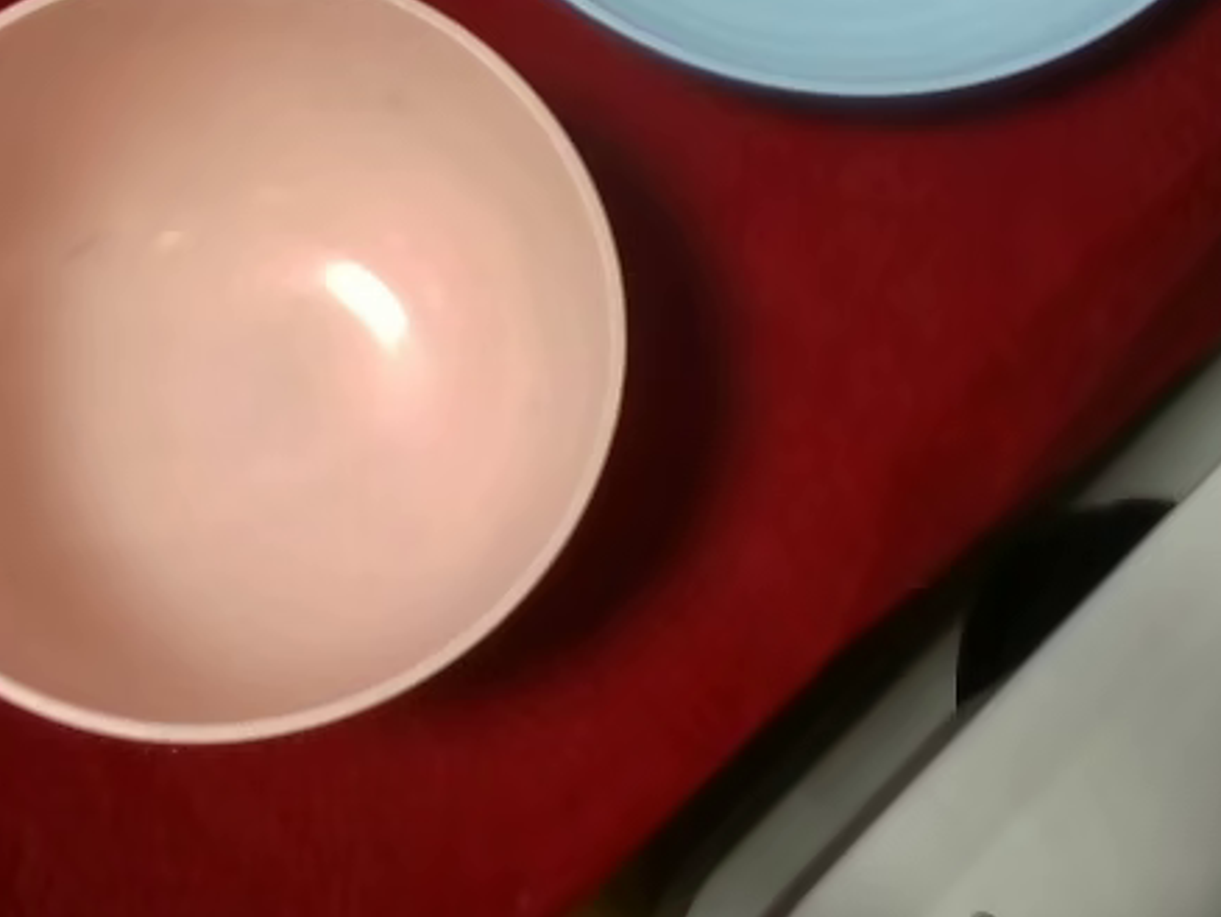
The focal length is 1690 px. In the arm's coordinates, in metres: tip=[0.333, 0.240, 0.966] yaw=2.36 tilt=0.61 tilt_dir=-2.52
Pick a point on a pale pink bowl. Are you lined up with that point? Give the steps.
Pale pink bowl: pixel (213, 310)
Where the gripper would land if it went straight down: (495, 737)
Gap right in the image ≈ -0.063 m
Gap up in the image ≈ 0.093 m
Image right, in the arm's axes = (cos(yaw), sin(yaw)) = (cos(2.36), sin(2.36)) = (-0.710, 0.704)
Image up, in the arm's axes = (-sin(yaw), cos(yaw)) = (-0.704, -0.710)
Move = gap right × image right + gap up × image up = -0.063 × (-0.710, 0.704) + 0.093 × (-0.704, -0.710) = (-0.021, -0.110) m
New position = tip + move = (0.333, 0.240) + (-0.021, -0.110) = (0.312, 0.130) m
Length of the move = √((-0.021)² + (-0.110)²) = 0.112 m
Lined up (within 0.02 m)? 0.112 ≥ 0.02, so no
